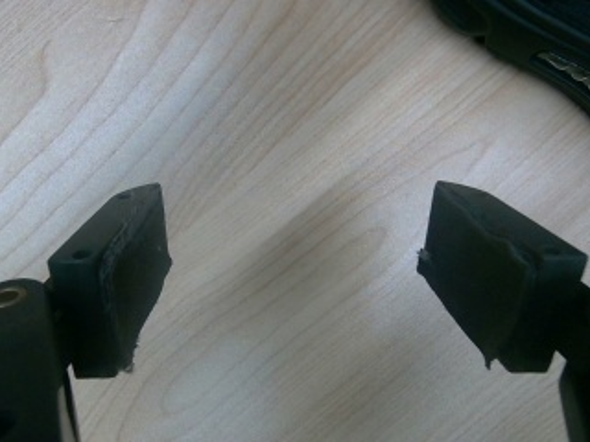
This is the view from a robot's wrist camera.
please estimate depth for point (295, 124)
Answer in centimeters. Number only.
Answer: 14.6
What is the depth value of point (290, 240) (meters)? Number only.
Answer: 0.146
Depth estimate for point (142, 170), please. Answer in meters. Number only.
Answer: 0.143
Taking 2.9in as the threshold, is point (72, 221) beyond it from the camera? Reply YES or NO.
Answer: YES
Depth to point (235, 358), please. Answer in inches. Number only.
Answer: 5.7
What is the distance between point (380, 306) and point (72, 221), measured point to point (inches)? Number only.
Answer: 4.6
